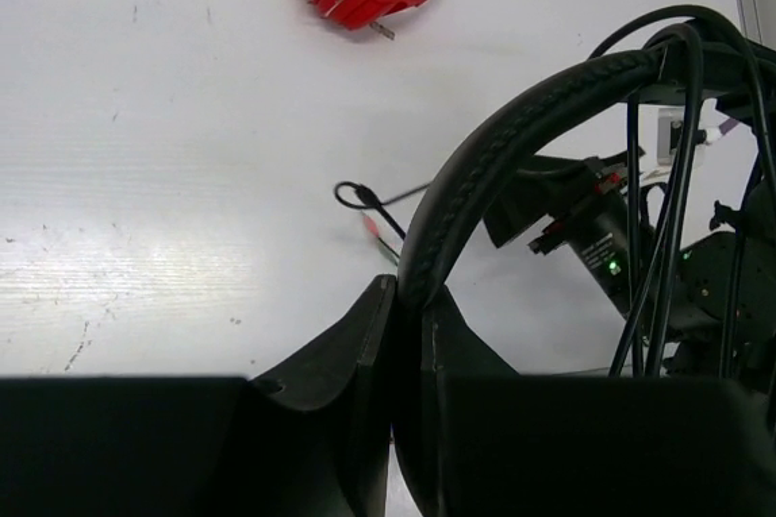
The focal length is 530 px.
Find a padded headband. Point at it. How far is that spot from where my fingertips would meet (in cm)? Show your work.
Where the fingertips would meet: at (411, 291), depth ~ 14.9 cm
Padded headband: at (563, 101), depth ~ 12.4 cm
Forward = object depth - fingertip depth = 12.4 - 14.9 = -2.5 cm
Right of the fingertips ~ 3.6 cm
Down from the fingertips ~ -4.7 cm
Straight-line distance = sqrt(forward**2 + right**2 + down**2) = sqrt((-2.5)**2 + 3.6**2 + (-4.7)**2) = 6.4 cm
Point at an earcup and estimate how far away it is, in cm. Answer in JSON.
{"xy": [349, 0], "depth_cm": 50.1}
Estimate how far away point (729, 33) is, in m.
0.14
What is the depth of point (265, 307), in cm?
49.1
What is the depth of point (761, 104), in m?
0.14
